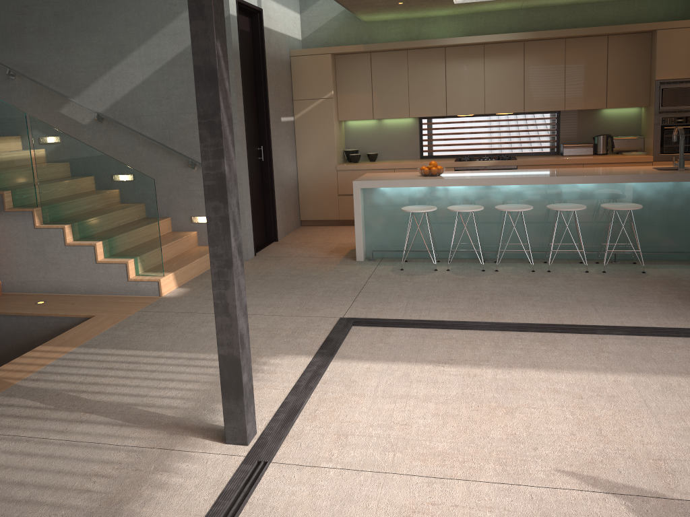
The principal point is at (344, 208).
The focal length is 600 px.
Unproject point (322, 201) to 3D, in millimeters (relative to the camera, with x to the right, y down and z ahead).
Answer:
(-332, -102, 8759)

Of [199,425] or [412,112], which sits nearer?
[199,425]

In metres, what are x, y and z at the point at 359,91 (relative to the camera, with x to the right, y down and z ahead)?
(0.21, -1.70, 8.60)

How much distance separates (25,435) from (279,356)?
156 cm

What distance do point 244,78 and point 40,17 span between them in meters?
2.48

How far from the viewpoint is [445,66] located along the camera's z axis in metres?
8.28

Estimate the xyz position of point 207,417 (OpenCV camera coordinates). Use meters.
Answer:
(-0.76, 1.16, 3.31)

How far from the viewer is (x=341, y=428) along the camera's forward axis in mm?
3160

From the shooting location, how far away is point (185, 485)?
2.70 meters

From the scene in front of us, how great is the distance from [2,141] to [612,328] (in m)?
5.74

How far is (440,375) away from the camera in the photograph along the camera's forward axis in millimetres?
3726

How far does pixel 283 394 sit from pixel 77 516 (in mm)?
1285

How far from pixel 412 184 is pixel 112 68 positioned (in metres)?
3.72

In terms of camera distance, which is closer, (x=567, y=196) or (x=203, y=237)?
(x=567, y=196)

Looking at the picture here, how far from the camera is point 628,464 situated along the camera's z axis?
273 cm

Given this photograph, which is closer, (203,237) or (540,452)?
(540,452)

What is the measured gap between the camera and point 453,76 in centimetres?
828

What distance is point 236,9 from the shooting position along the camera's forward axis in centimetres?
667

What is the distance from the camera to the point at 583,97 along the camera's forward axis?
7.95 meters

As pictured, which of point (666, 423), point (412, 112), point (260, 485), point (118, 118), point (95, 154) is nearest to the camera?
point (260, 485)

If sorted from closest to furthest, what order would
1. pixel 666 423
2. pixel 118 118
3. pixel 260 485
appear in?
pixel 260 485, pixel 666 423, pixel 118 118

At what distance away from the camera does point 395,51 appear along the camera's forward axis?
839cm

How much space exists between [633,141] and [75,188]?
697 cm
